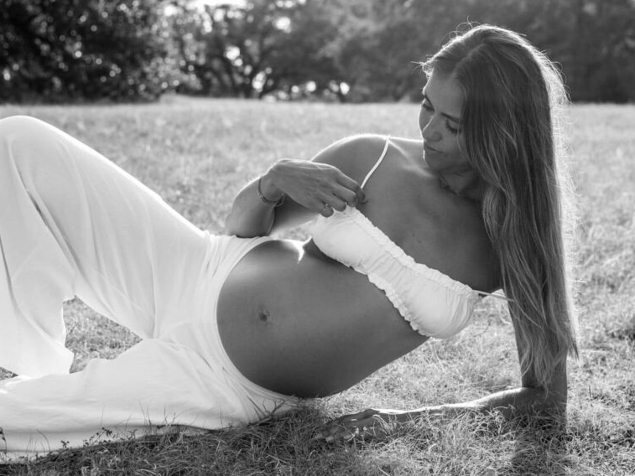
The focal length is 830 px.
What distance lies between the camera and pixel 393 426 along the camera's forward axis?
3086mm

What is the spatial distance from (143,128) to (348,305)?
21.8 ft

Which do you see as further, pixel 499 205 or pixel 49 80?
pixel 49 80

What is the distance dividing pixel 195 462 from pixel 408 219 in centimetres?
114

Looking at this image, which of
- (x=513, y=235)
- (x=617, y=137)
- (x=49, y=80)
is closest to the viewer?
(x=513, y=235)

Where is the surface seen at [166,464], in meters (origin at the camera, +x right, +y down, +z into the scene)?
(-0.51, 0.77, 2.82)

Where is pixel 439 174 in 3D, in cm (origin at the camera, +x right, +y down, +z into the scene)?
(46, -24, 311)

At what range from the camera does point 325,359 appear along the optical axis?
2938mm

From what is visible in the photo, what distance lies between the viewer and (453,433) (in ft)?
10.0

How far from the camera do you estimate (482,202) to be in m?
2.97

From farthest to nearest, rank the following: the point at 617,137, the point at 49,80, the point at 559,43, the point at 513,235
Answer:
the point at 559,43
the point at 49,80
the point at 617,137
the point at 513,235

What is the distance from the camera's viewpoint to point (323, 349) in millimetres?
2912

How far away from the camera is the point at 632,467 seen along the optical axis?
296 cm

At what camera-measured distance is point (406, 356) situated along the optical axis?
12.8ft

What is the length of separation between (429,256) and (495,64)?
72 centimetres

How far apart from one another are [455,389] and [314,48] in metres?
40.6

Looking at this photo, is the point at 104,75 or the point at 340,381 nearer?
the point at 340,381

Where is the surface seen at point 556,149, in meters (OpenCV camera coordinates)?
(0.87, -0.32, 2.98)

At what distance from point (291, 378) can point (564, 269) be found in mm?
1078

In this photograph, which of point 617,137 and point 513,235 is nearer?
point 513,235

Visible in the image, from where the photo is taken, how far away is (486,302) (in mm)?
4642

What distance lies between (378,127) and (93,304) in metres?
6.97

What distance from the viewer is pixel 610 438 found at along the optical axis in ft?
10.4
